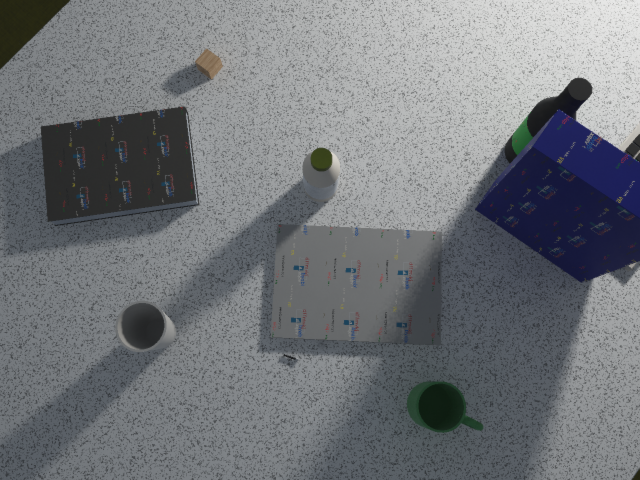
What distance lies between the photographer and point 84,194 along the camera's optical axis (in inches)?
39.85

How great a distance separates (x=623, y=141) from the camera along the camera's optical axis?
1.06 metres

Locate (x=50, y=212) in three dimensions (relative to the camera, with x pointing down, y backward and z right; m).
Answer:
(-0.041, -1.006, -0.397)

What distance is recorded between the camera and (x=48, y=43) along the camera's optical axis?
1.09 m

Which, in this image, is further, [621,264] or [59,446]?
[59,446]

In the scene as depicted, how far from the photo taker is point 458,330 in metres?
1.00

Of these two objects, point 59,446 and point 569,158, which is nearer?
point 569,158

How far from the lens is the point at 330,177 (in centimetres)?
94.8

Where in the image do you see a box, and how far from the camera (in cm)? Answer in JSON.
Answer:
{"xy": [570, 200], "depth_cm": 81.7}

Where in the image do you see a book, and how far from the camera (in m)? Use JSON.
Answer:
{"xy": [118, 166], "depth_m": 1.022}

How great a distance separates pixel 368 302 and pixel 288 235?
155mm

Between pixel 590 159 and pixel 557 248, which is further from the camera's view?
pixel 557 248

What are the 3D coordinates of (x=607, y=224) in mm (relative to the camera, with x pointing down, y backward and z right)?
(-18, -809, 341)

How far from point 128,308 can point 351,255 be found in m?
0.33

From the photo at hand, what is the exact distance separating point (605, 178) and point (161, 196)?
23.94 inches

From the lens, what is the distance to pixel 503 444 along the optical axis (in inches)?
38.23

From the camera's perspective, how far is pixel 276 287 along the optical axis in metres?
1.00

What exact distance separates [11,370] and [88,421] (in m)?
0.14

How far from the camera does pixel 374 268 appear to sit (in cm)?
101.1
